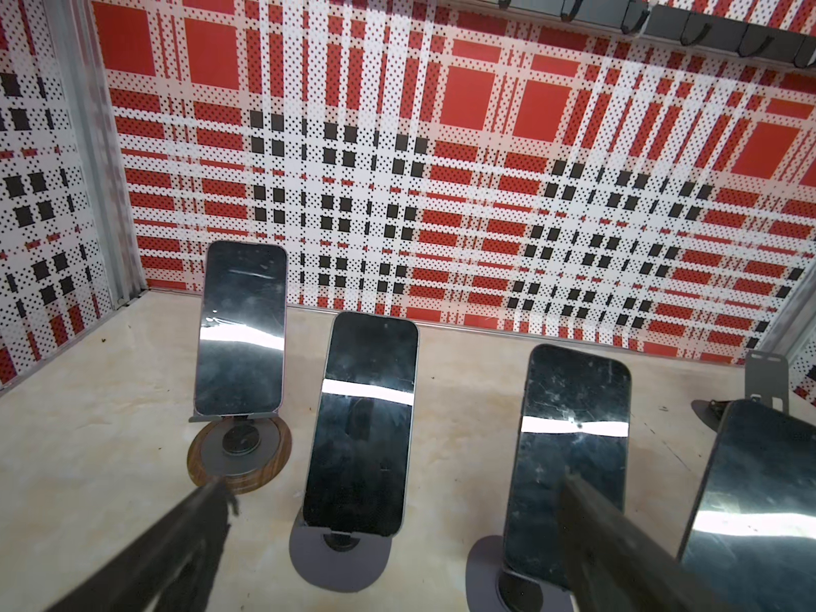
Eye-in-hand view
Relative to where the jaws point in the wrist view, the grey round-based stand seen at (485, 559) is 22 cm down.
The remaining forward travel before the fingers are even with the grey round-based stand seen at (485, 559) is 10 cm.
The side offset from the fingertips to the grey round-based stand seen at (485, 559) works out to 8 cm right.
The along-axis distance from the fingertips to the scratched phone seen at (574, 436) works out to 12 cm.
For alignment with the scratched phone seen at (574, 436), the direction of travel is right.
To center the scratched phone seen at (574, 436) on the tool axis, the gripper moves 13 cm right and 10 cm down.
